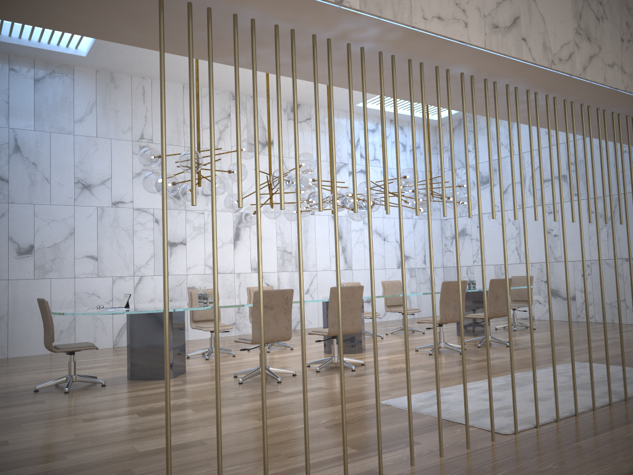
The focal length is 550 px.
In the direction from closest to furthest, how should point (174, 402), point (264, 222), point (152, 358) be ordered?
point (174, 402) < point (152, 358) < point (264, 222)

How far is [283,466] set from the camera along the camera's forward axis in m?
3.25

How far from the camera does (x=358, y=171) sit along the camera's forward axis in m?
13.1

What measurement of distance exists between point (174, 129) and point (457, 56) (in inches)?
316

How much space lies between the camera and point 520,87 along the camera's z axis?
165 inches

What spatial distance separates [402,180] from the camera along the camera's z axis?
27.1ft

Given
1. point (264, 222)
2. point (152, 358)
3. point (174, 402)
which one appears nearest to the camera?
point (174, 402)

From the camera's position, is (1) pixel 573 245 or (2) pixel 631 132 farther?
(1) pixel 573 245

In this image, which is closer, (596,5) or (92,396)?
(596,5)

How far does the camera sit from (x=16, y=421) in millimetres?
4589

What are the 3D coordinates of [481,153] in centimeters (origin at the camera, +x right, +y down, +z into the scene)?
(403, -205, 1341)

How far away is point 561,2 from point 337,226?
2510 millimetres

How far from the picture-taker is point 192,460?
3.42m

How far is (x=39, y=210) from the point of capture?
9.20 metres

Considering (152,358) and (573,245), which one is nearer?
(152,358)

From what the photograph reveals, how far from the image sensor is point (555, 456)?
3.26 metres

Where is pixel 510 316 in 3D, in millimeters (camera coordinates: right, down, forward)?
(1333, 542, 3770)

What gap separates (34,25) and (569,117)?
4.40 m

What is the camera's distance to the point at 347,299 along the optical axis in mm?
6534

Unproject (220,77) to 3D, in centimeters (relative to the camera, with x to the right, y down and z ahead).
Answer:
(-184, -307, 1049)

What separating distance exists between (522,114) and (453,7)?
1.95 meters

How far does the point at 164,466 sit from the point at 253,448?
22.7 inches

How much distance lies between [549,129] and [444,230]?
10312 millimetres
